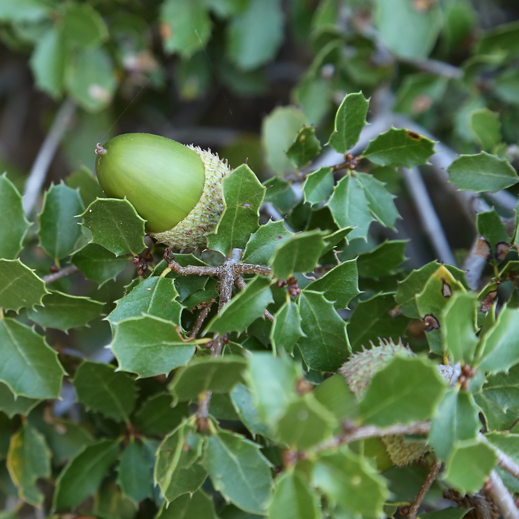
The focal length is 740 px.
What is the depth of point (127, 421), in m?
0.158
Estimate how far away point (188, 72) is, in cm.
22.8
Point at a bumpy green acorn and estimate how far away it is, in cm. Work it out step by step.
Position in the image: (164, 186)
Edges: (98, 145), (217, 220)
Apparent size = sqrt((217 - 98)^2 + (220 - 145)^2) = 141 px
Actual size: about 2.5 cm
Distance from the camera = focal length * actual size / apparent size = 740 * 2.5 / 141 = 13.1 cm
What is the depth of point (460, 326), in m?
0.116
